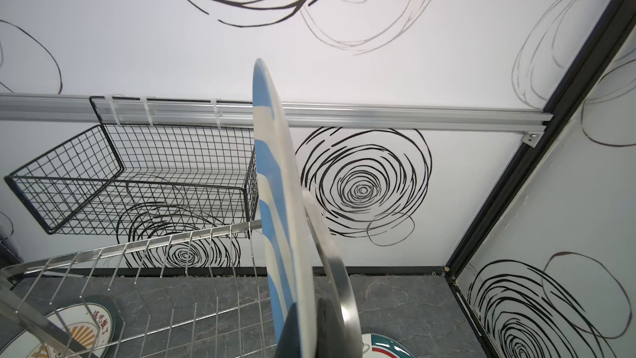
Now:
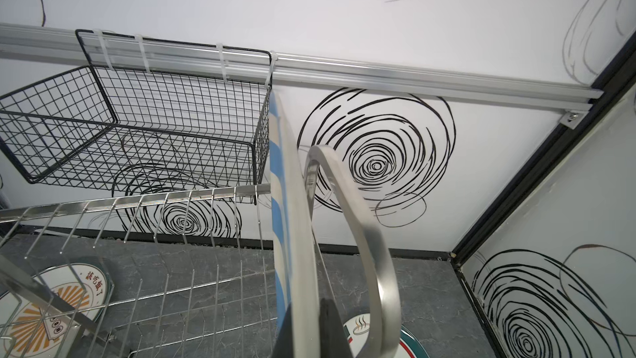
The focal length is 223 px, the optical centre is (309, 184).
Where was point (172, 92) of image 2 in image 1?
[173, 140]
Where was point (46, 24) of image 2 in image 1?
[63, 91]
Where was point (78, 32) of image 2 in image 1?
[91, 98]
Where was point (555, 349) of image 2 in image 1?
[547, 357]
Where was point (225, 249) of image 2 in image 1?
[225, 279]
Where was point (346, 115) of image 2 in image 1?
[330, 147]
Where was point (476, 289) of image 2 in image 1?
[471, 302]
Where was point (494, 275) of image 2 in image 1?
[486, 287]
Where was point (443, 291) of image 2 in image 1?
[438, 306]
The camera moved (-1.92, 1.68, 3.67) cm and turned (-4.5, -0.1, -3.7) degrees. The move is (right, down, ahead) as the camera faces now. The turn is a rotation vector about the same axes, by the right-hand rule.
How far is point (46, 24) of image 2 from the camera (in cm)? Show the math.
Match in image 1: (63, 91)
Lens distortion: small, but non-square pixels can throw off triangulation
Depth ~ 32.8 cm
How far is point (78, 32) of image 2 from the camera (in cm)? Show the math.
Match in image 1: (91, 98)
Lens distortion: small, but non-square pixels can throw off triangulation
Depth ~ 29.4 cm
